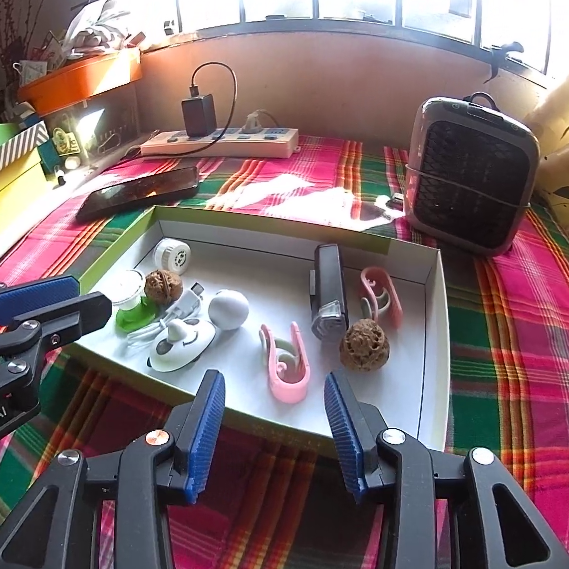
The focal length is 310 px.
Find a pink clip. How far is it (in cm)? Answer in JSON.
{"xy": [289, 368], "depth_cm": 16.7}
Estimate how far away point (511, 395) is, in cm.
15.1
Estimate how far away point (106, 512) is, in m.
0.120
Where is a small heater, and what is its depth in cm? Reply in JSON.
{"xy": [472, 167], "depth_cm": 19.4}
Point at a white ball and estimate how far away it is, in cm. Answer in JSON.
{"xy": [228, 310], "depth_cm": 18.8}
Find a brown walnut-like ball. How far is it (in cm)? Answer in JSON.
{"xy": [364, 346], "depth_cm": 15.8}
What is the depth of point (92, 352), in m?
0.149
